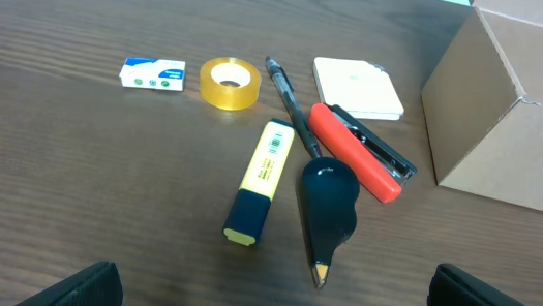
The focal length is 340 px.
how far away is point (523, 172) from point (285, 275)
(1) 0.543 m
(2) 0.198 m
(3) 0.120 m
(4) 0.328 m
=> 2
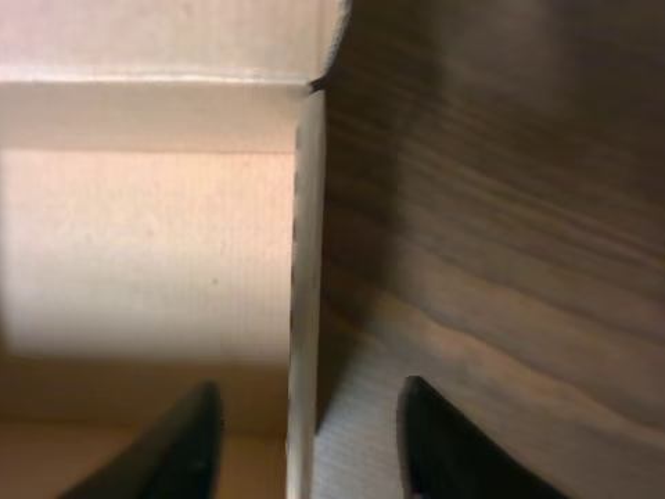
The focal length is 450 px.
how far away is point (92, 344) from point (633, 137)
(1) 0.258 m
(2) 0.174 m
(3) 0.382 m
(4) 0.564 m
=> 1
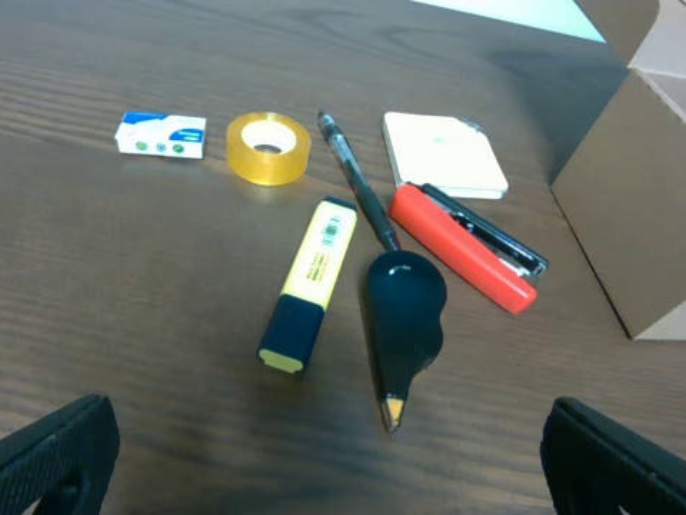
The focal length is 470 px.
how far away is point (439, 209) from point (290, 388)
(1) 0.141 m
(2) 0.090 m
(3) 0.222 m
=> 1
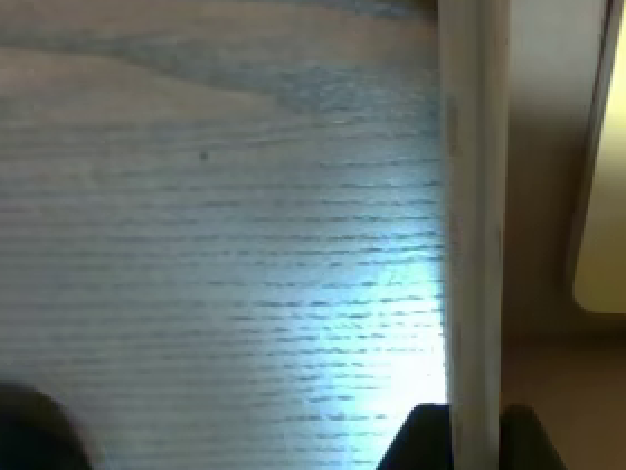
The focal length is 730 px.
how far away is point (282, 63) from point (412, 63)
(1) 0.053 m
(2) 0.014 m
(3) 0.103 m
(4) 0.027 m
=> 4
